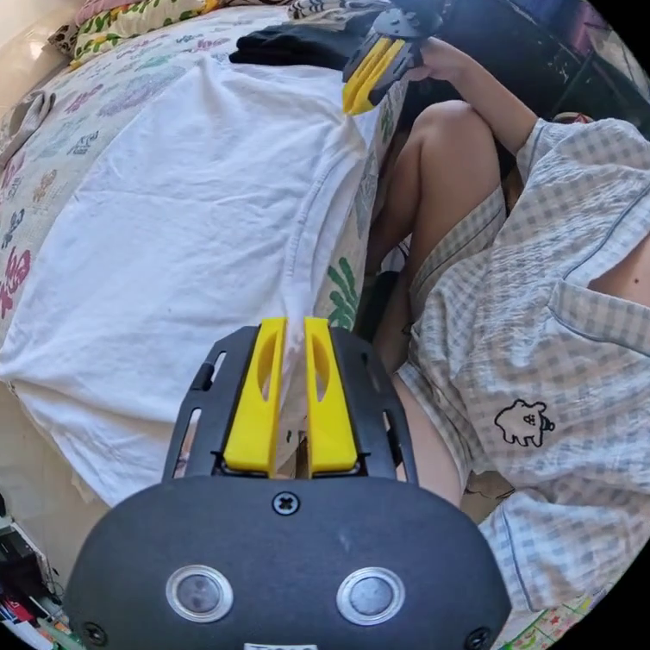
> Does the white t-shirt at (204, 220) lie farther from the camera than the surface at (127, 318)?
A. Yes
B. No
A. Yes
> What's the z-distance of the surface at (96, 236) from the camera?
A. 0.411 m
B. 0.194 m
B. 0.194 m
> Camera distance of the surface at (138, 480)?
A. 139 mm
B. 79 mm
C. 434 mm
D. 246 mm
A. 139 mm
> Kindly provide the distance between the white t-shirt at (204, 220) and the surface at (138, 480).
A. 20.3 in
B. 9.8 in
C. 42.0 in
B. 9.8 in
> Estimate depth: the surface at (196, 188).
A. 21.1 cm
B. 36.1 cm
A. 21.1 cm
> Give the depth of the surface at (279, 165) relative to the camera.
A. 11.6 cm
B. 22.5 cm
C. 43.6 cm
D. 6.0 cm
B. 22.5 cm
